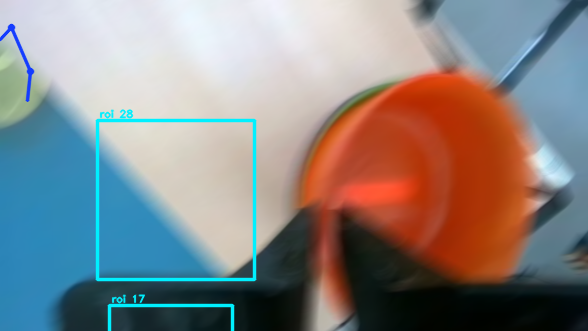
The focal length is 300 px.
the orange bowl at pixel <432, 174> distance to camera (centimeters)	17.2
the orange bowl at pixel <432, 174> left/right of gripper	right
